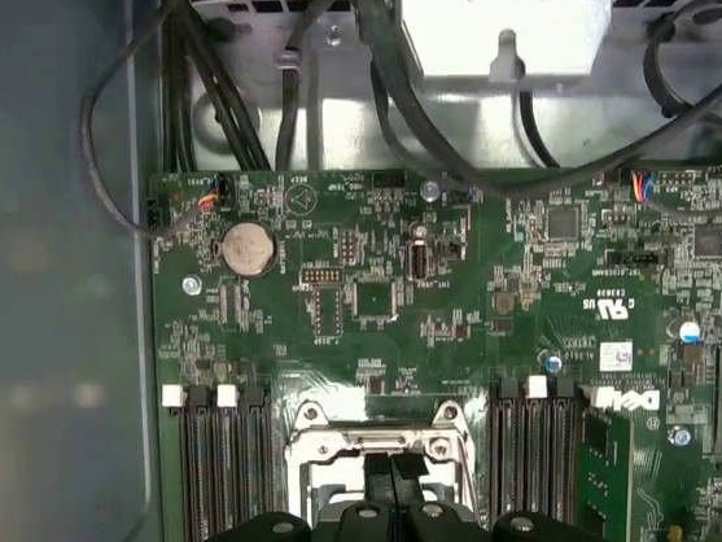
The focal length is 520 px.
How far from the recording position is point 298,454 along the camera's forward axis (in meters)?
0.204

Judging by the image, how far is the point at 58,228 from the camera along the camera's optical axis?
147 millimetres

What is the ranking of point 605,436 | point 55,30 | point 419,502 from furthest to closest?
point 605,436 → point 55,30 → point 419,502

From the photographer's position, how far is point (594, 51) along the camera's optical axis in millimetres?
118

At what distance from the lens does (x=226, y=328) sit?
0.205m

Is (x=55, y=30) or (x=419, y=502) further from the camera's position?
(x=55, y=30)

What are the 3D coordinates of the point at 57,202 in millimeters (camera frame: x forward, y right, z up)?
(147, -87, 20)

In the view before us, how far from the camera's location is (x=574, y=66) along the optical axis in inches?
4.67

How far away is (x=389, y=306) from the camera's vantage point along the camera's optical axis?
0.204m

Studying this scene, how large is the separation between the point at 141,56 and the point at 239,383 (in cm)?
13.4

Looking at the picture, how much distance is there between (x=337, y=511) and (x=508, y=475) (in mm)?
115

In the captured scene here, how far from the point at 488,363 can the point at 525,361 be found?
0.049ft

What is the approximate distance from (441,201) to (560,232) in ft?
0.159

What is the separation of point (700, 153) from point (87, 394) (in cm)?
24.9

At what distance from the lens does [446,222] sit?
202mm

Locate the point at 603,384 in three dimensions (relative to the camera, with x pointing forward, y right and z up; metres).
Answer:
(0.204, 0.097, -0.045)

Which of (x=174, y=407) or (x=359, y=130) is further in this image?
(x=359, y=130)

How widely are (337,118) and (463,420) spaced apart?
13.3cm

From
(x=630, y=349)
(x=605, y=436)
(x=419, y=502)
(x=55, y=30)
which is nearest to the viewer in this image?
(x=419, y=502)

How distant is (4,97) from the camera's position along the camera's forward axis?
125 millimetres

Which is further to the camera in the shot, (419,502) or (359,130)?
(359,130)

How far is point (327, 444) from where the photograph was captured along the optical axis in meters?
0.200

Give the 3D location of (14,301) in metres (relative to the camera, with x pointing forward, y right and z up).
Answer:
(0.128, -0.087, -0.008)
